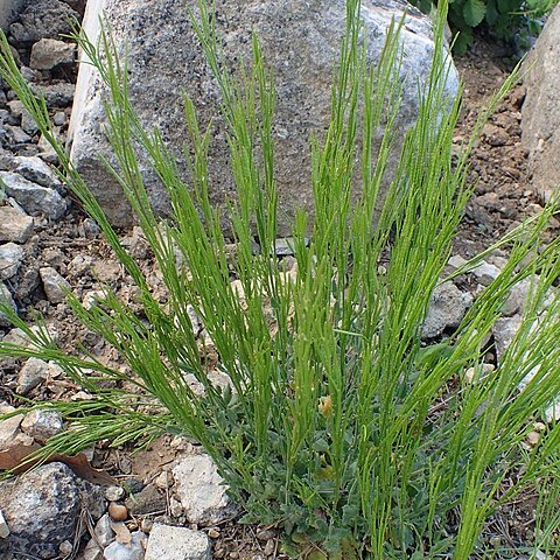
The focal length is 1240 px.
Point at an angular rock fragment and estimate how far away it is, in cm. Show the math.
Position in the image: (202, 490)
Edges: (184, 456), (217, 522)
Size in the image = √((217 − 184)² + (522 − 456)²) = 74 px
Physical size ≈ 6.5 cm
Distance = focal length × physical size / size in the image = 1240 × 6.5 / 74 = 108.9 cm
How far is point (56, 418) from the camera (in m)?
1.12
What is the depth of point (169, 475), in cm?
113.3
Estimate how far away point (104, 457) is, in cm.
114.6
